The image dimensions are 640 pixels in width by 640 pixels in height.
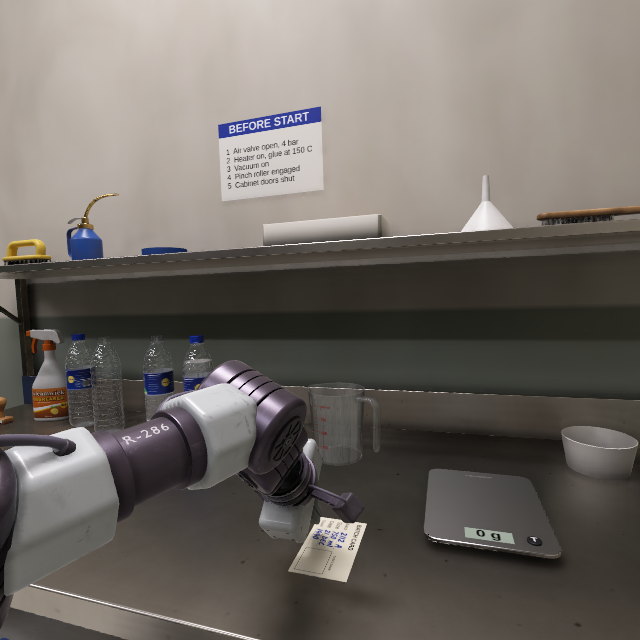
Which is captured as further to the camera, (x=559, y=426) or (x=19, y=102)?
(x=19, y=102)

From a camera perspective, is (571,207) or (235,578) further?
(571,207)

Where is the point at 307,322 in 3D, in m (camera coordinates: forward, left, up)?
(1.086, 0.034, -0.007)

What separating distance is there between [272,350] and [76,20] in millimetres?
1186

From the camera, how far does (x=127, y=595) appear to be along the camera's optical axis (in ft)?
1.561

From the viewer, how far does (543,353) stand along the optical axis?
0.921 meters

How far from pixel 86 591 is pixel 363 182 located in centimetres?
94.1

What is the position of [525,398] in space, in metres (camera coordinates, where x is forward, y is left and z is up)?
(0.916, -0.468, -0.179)

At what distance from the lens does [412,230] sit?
0.987m

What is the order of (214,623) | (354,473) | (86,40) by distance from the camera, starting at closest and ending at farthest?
(214,623) → (354,473) → (86,40)

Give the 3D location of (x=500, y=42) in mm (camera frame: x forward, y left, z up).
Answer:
(900, -404, 621)

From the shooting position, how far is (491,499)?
2.062 feet

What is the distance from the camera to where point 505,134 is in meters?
0.911

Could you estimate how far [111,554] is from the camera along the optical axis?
0.553m

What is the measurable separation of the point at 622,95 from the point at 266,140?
0.812m

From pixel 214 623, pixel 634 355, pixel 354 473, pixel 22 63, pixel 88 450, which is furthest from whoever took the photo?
pixel 22 63

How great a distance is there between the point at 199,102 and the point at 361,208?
0.565m

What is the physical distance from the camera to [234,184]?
1.119 metres

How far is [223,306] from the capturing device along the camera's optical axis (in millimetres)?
1159

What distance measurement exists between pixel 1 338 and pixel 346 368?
126.5cm

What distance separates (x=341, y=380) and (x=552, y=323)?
0.519 m

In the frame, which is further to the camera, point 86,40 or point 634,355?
point 86,40

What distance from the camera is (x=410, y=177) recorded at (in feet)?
3.212
